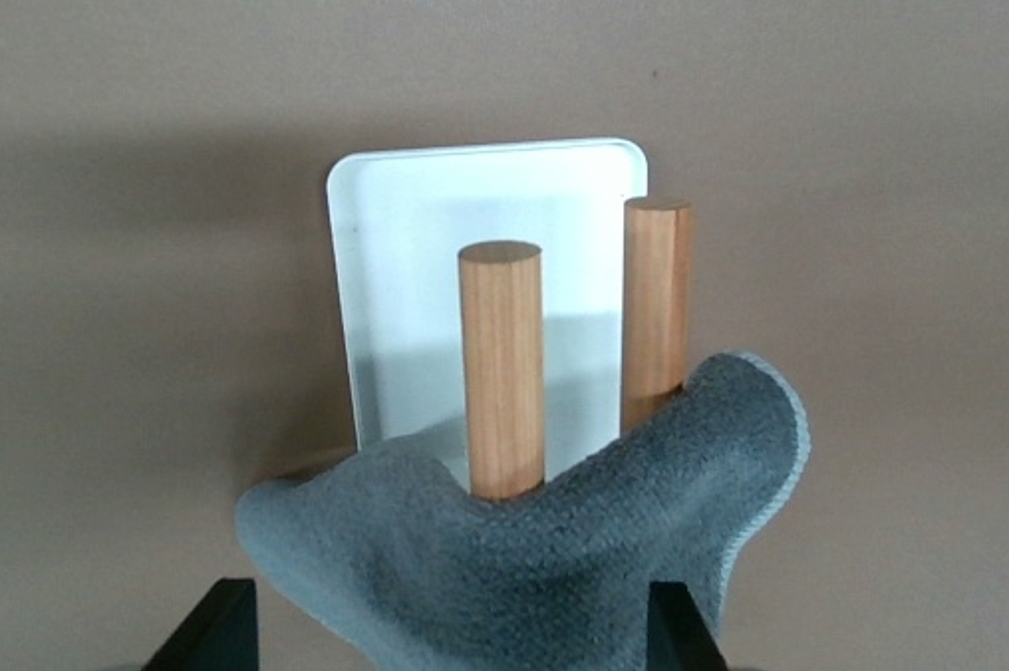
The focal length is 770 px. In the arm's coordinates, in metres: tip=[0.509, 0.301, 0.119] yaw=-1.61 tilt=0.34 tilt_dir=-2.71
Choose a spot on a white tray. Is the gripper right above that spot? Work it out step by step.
White tray: pixel (457, 217)
Where the gripper would land: (454, 605)
Gap right in the image ≈ 0.016 m
Gap up in the image ≈ 0.053 m
Image right, in the arm's axes = (cos(yaw), sin(yaw)) = (cos(-1.61), sin(-1.61)) = (-0.039, -0.999)
Image up, in the arm's axes = (-sin(yaw), cos(yaw)) = (0.999, -0.039)
Move = gap right × image right + gap up × image up = 0.016 × (-0.039, -0.999) + 0.053 × (0.999, -0.039) = (0.052, -0.018) m
Target = tip + move = (0.509, 0.301) + (0.052, -0.018) = (0.561, 0.283) m
Distance to move = √(0.052² + (-0.018)²) = 0.055 m
Lined up (within 0.02 m)? 0.055 ≥ 0.02, so no
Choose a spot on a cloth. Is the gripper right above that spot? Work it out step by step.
Cloth: pixel (539, 566)
Where the gripper would land: (454, 605)
Gap right in the image ≈ 0.015 m
Gap up in the image ≈ 0.019 m
Image right, in the arm's axes = (cos(yaw), sin(yaw)) = (cos(-1.61), sin(-1.61)) = (-0.039, -0.999)
Image up, in the arm's axes = (-sin(yaw), cos(yaw)) = (0.999, -0.039)
Move = gap right × image right + gap up × image up = 0.015 × (-0.039, -0.999) + 0.019 × (0.999, -0.039) = (0.018, -0.016) m
Target = tip + move = (0.509, 0.301) + (0.018, -0.016) = (0.527, 0.285) m
Distance to move = √(0.018² + (-0.016)²) = 0.024 m
Lined up (within 0.02 m)? 0.024 ≥ 0.02, so no
